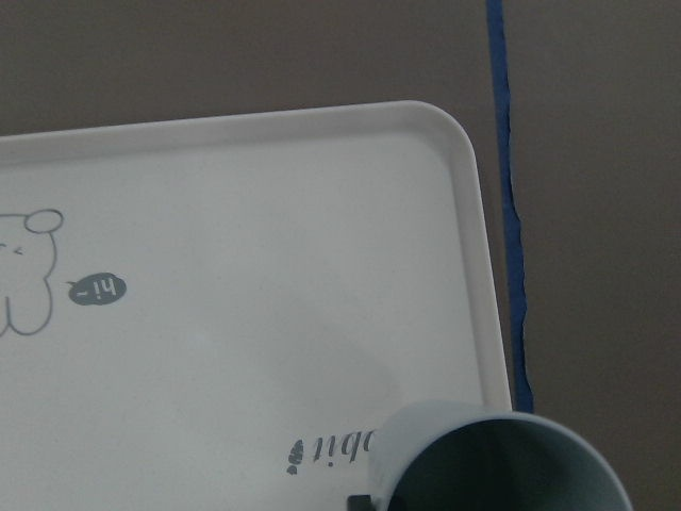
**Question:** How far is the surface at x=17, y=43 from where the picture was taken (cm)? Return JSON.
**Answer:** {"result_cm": 26.5}

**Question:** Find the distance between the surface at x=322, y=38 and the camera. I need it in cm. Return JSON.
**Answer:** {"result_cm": 27.9}

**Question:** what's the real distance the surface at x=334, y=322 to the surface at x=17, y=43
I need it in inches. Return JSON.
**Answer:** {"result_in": 9.0}

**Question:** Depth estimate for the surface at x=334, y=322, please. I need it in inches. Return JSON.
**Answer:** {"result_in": 10.4}

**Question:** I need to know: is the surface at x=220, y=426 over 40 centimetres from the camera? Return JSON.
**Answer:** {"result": false}

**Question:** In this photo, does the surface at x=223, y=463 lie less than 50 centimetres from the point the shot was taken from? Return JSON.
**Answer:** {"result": true}

